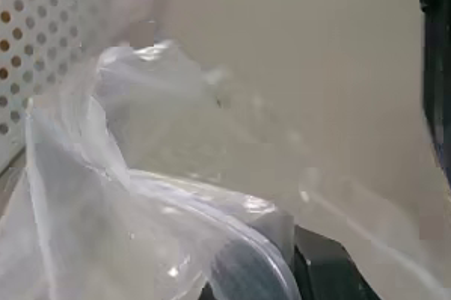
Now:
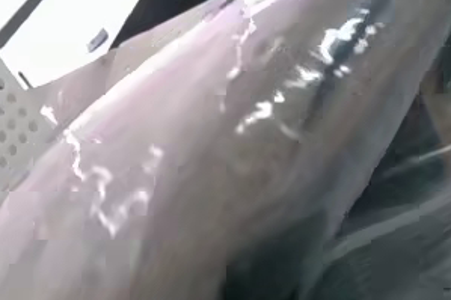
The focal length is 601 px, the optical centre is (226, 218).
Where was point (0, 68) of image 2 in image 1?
out of view
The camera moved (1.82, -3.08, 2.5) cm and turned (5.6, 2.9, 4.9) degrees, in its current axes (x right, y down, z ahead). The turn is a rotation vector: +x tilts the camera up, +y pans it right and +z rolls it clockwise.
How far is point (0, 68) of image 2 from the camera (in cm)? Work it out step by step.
In image 1: out of view, so can't triangulate
Depth ≈ 50.7 cm
